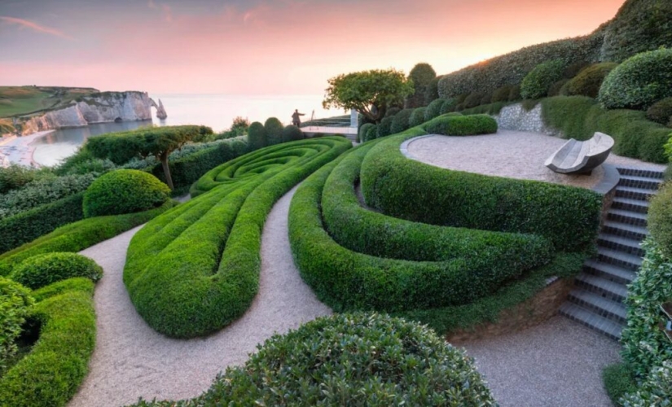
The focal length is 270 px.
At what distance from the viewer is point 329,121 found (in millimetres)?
42062

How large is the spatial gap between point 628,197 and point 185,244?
37.4 ft

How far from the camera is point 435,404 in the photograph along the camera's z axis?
2322 mm

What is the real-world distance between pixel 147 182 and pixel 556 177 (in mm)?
16563

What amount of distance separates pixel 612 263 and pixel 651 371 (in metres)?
3.04

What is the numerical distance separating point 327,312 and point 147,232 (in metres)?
7.75

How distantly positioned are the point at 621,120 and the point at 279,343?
12.2 metres

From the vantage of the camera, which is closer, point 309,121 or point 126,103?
point 309,121

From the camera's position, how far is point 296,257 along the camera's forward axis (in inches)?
293

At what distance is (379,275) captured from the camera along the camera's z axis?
5.42 meters

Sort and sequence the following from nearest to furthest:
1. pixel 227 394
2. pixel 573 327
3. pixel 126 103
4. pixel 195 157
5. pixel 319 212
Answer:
pixel 227 394
pixel 573 327
pixel 319 212
pixel 195 157
pixel 126 103

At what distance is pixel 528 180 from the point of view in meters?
6.34

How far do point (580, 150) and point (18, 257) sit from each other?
18.2 metres

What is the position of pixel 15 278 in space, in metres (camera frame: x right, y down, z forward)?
(-8.41, 1.97, 7.14)

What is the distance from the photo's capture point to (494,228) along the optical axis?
20.7ft

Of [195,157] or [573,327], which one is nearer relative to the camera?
[573,327]

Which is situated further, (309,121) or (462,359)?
(309,121)

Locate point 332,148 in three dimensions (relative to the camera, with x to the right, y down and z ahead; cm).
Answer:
(-23, -383, 1898)

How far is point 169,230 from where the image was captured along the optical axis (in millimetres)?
9109

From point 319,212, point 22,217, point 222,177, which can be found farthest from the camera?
point 222,177

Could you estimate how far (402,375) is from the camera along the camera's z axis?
2680 mm

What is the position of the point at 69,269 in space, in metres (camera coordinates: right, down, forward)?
(-7.38, 1.82, 7.55)

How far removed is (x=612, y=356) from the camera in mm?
4660
